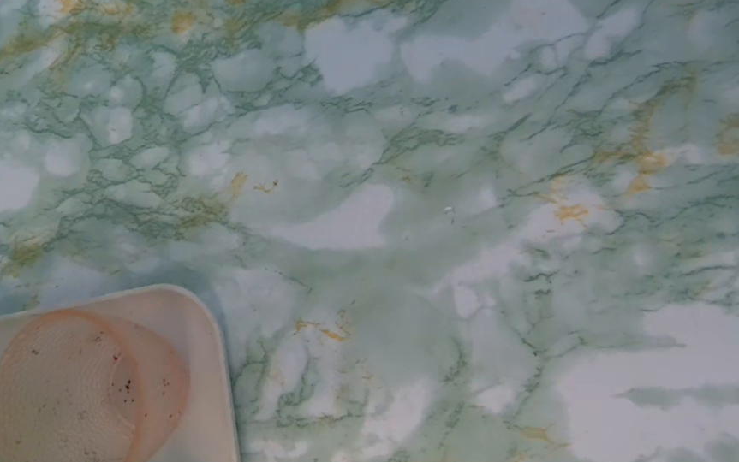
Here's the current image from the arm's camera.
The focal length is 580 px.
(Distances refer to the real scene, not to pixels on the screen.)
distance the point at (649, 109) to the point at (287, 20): 18.0 cm
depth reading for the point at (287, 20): 32.0 cm
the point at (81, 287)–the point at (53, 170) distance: 7.2 cm
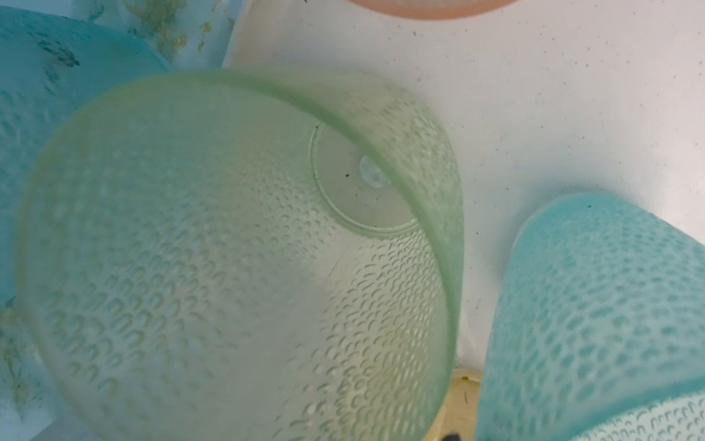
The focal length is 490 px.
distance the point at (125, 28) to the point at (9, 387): 16.9 cm
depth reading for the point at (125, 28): 19.4 cm
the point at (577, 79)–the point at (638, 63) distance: 2.0 cm
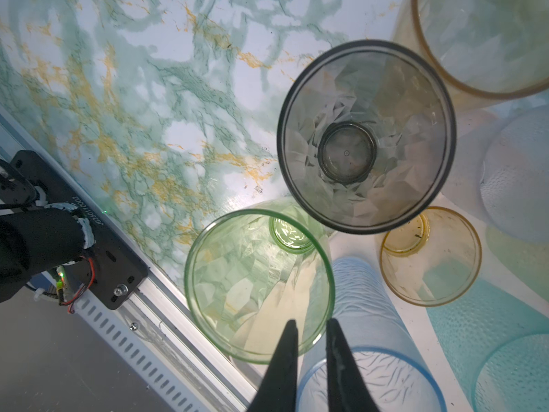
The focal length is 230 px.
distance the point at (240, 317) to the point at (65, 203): 28.0 cm
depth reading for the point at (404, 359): 11.2 cm
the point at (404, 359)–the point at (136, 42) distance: 35.9 cm
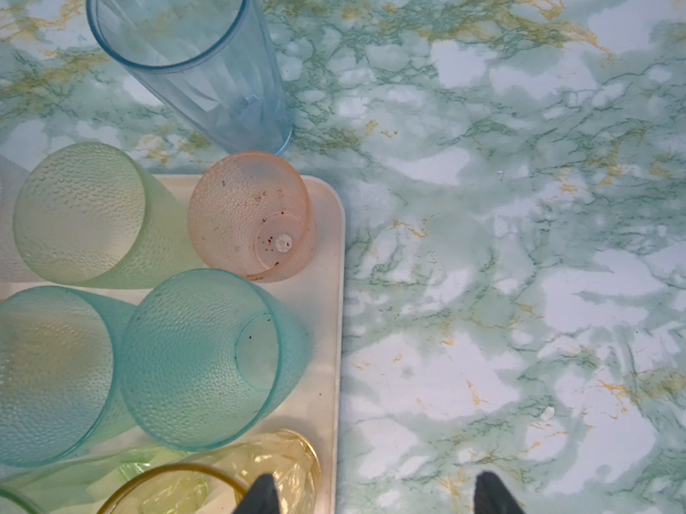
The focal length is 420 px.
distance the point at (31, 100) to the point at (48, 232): 21.1 cm
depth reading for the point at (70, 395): 20.7 cm
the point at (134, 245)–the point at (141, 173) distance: 3.9 cm
